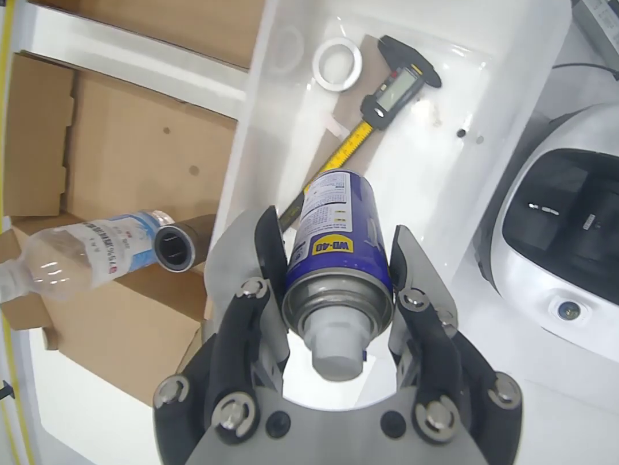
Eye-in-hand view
Query: how wide would u say the spray can located at <337, 303> is
I need it in centimeters.
Result: 4.1 cm
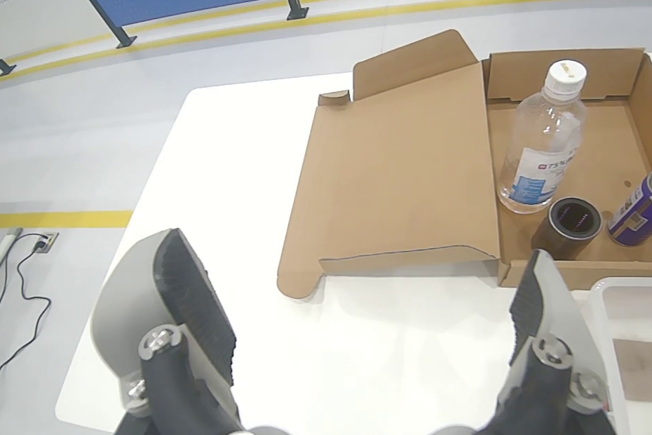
Query: how wide would u say the white cap located at <564, 81> is
I need it in centimeters.
Result: 3.0 cm
